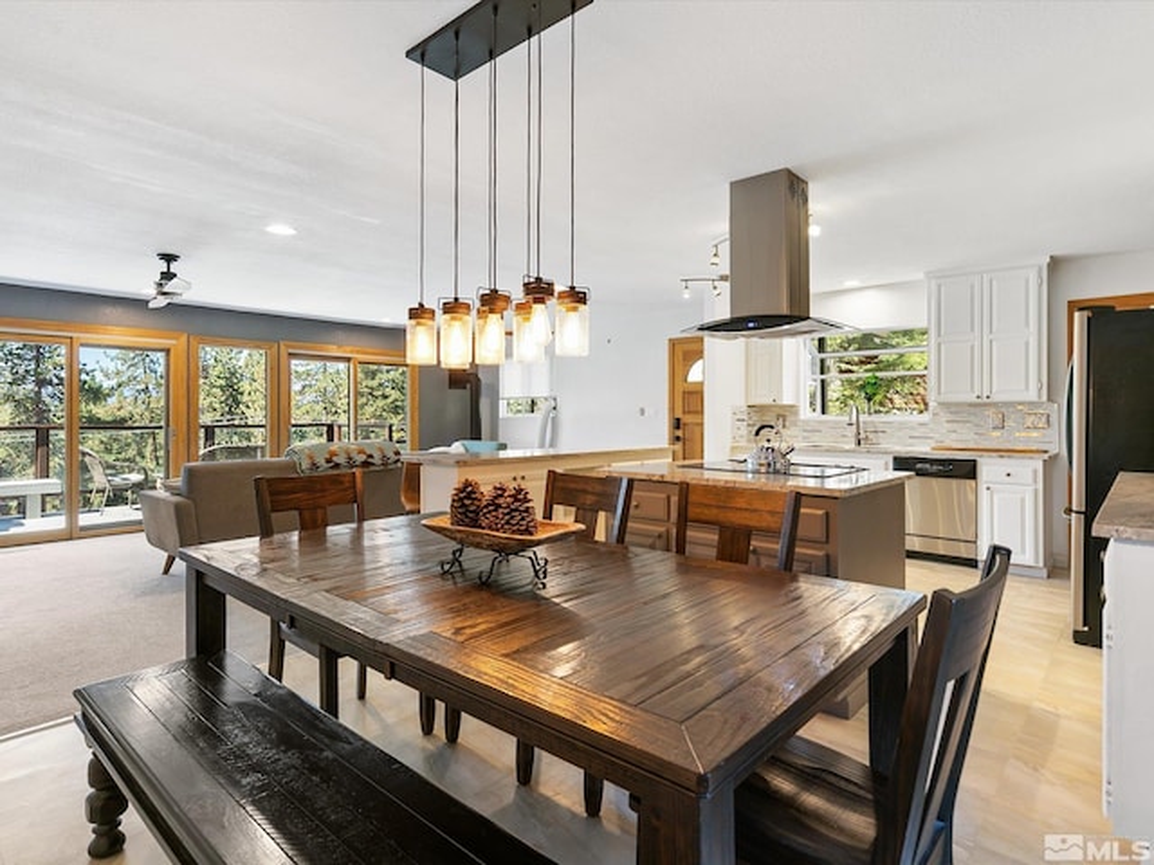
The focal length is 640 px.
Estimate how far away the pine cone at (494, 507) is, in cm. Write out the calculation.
Edge pixels: (500, 482), (488, 530)
True size ≈ 13.5 cm
Apparent size = sqrt((500 - 488)^2 + (530 - 482)^2) = 49 px
Depth = focal length * true size / apparent size = 640 * 13.5 / 49 = 176.3 cm
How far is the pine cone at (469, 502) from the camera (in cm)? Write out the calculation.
Edge pixels: (467, 478), (467, 528)
True size ≈ 13.9 cm
Apparent size = 528 - 478 = 50 px
Depth = focal length * true size / apparent size = 640 * 13.9 / 50 = 177.9 cm
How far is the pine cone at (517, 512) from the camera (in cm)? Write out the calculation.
Edge pixels: (520, 483), (520, 535)
True size ≈ 14.1 cm
Apparent size = 535 - 483 = 52 px
Depth = focal length * true size / apparent size = 640 * 14.1 / 52 = 173.5 cm
